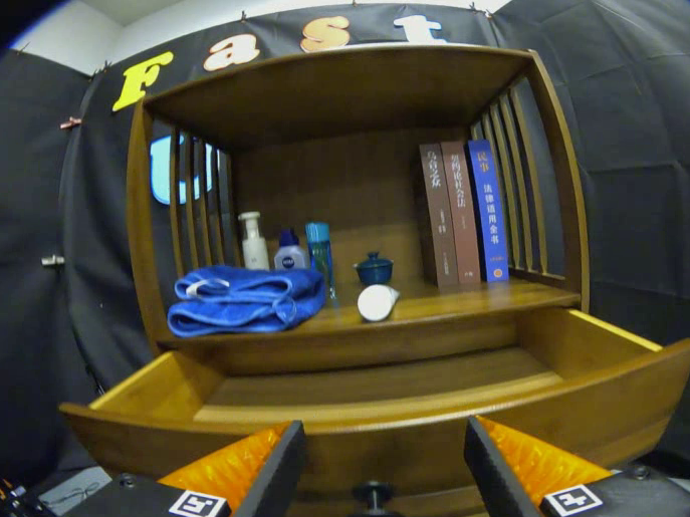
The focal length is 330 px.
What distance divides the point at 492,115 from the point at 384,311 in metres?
0.456

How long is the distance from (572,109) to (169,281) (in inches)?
57.95

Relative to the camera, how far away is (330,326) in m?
0.355

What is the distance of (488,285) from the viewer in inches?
18.34

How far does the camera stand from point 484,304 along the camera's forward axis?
1.158 ft

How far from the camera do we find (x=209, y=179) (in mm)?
585

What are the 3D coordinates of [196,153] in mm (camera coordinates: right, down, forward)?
(-289, -237, 559)

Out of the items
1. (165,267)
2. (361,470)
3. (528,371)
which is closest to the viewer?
(361,470)

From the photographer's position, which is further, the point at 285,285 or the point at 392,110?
the point at 392,110

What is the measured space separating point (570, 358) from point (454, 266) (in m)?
0.253

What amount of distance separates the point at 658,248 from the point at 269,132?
959mm

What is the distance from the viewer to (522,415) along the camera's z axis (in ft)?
0.460

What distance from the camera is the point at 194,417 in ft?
1.150

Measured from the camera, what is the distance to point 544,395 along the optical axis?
14.0cm

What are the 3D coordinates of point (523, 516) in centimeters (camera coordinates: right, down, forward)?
(4.3, 7.4, 4.8)

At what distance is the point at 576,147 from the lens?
779 mm

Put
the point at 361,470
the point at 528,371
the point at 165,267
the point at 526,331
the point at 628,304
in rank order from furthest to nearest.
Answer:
1. the point at 165,267
2. the point at 628,304
3. the point at 526,331
4. the point at 528,371
5. the point at 361,470

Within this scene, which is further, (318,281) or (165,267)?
(165,267)

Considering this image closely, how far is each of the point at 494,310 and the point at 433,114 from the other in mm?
463

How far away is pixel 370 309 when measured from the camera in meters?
0.344

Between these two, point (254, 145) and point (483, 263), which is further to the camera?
point (254, 145)

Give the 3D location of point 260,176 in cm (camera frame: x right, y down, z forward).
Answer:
(-18.7, -20.9, 68.7)

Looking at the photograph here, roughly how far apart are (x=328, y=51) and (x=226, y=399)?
543mm
